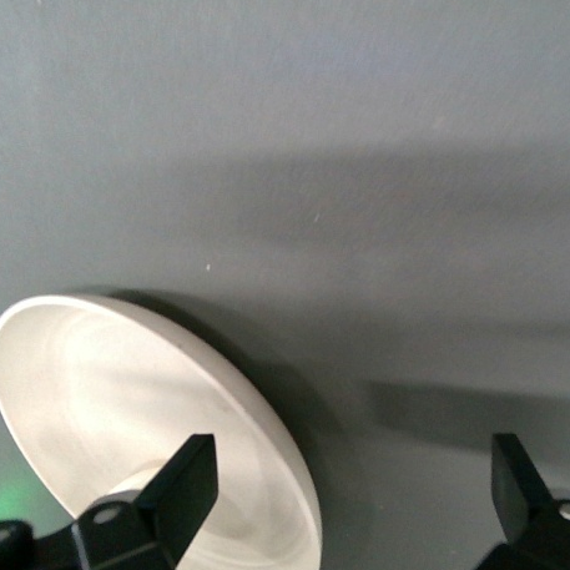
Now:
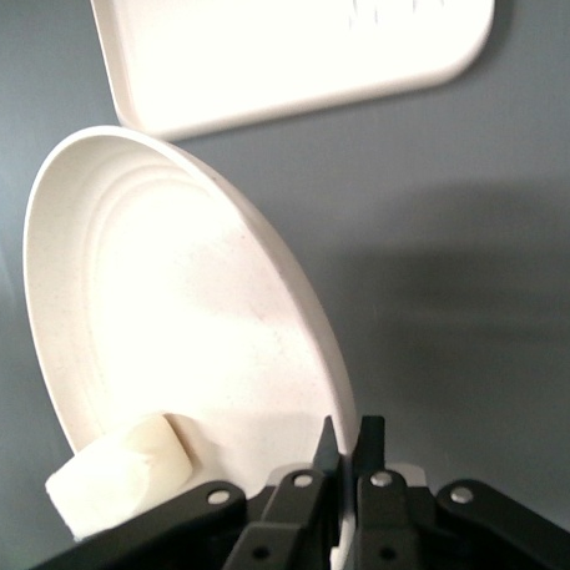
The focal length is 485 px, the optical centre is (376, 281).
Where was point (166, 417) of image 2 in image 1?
out of view
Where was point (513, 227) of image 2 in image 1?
out of view
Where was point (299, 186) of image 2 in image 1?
out of view
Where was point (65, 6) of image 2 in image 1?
out of view
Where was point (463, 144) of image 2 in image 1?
out of view
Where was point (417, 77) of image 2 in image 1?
out of view
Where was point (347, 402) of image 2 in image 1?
moved
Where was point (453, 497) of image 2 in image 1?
on the gripper
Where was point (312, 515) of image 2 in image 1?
on the gripper
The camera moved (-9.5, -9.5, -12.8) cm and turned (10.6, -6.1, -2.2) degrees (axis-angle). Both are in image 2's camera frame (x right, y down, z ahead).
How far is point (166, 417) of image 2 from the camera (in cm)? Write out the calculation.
Match in image 1: out of view, so can't triangulate
Depth ≈ 22.4 cm
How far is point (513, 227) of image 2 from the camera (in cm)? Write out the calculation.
Match in image 1: out of view, so can't triangulate
Depth ≈ 26.6 cm
